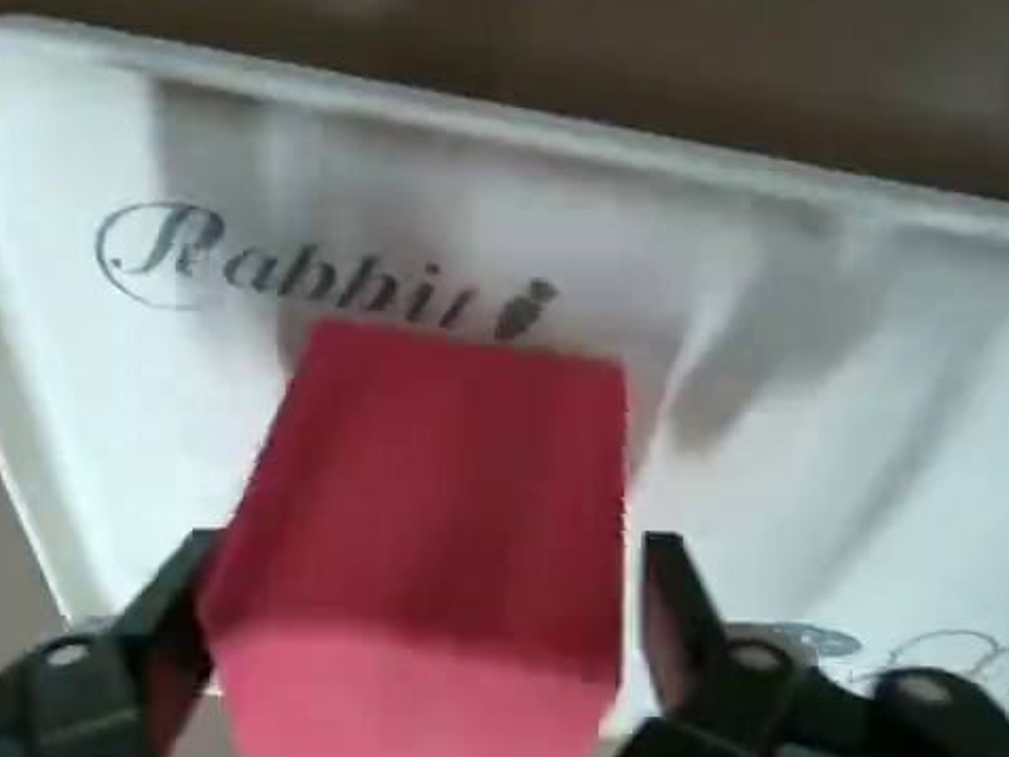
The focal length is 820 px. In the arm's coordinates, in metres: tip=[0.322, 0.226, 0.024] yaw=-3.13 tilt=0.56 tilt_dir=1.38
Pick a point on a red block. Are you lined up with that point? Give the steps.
Red block: at (411, 603)
Spot straight below the gripper: (440, 554)
Gap right in the image ≈ 0.001 m
Gap up in the image ≈ 0.029 m, ignoring height (the point only appears below the landing spot because of the viewpoint)
Image right, in the arm's axes = (cos(yaw), sin(yaw)) = (cos(-3.13), sin(-3.13)) = (-1.000, -0.012)
Image up, in the arm's axes = (-sin(yaw), cos(yaw)) = (0.012, -1.000)
Move = gap right × image right + gap up × image up = 0.001 × (-1.000, -0.012) + 0.029 × (0.012, -1.000) = (-0.001, -0.029) m
Goal = tip + move = (0.322, 0.226) + (-0.001, -0.029) = (0.321, 0.197) m
Distance to move = √((-0.001)² + (-0.029)²) = 0.029 m
Lined up (within 0.02 m)? 0.029 ≥ 0.02, so no
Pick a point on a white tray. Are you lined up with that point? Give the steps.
White tray: at (895, 415)
Spot straight below the gripper: (440, 554)
Gap right in the image ≈ 0.083 m
Gap up in the image ≈ 0.021 m
Image right, in the arm's axes = (cos(yaw), sin(yaw)) = (cos(-3.13), sin(-3.13)) = (-1.000, -0.012)
Image up, in the arm's axes = (-sin(yaw), cos(yaw)) = (0.012, -1.000)
Move = gap right × image right + gap up × image up = 0.083 × (-1.000, -0.012) + 0.021 × (0.012, -1.000) = (-0.083, -0.022) m
Goal = tip + move = (0.322, 0.226) + (-0.083, -0.022) = (0.239, 0.204) m
Distance to move = √((-0.083)² + (-0.022)²) = 0.086 m
Lined up (within 0.02 m)? 0.086 ≥ 0.02, so no
